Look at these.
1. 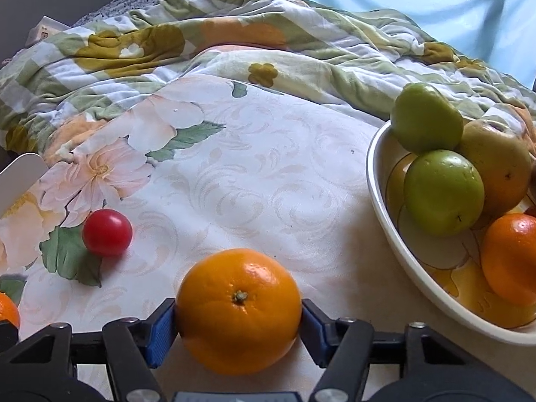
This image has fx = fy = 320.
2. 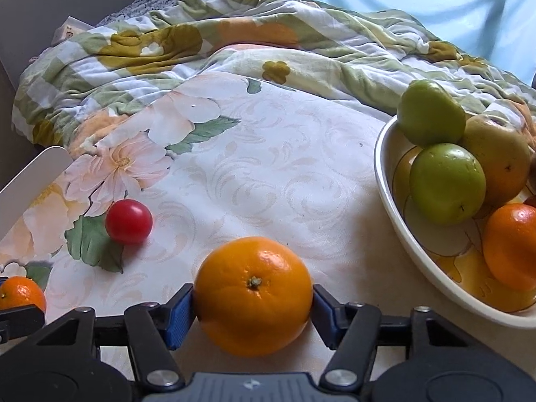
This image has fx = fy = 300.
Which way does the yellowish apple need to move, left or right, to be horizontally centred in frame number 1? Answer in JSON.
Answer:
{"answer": "left"}
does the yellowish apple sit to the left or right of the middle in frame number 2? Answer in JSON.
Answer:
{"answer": "right"}
